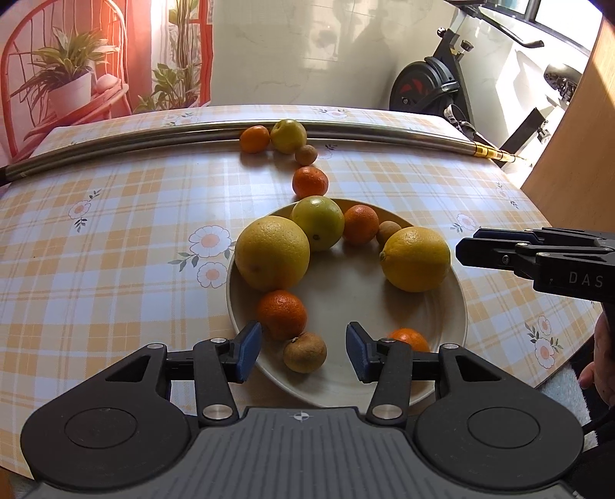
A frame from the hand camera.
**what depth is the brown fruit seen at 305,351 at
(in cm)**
About 17.5 centimetres.

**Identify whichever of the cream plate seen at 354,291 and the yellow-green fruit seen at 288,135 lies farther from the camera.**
The yellow-green fruit.

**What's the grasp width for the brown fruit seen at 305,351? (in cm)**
About 2.9 centimetres.

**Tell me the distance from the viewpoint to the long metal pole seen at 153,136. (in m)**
About 0.324 metres.

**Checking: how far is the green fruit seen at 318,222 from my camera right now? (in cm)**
About 23.0 centimetres.

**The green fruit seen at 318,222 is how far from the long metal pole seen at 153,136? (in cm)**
About 27.1 centimetres.

